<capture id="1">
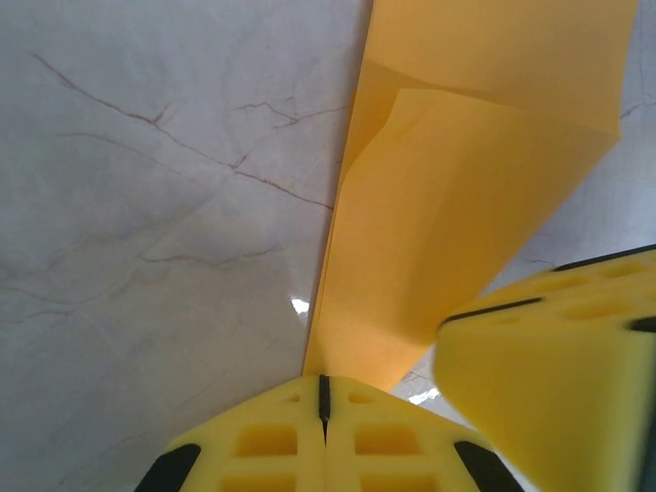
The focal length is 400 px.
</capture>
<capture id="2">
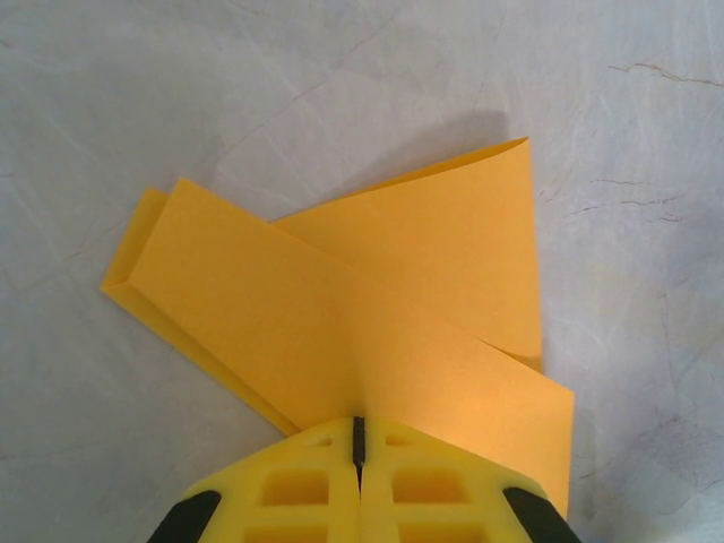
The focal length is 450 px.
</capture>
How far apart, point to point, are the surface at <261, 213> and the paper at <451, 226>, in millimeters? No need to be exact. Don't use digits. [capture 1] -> Forty-nine millimetres.
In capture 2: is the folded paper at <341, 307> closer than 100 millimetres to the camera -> Yes.
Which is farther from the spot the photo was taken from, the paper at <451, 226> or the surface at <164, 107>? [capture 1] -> The paper at <451, 226>.
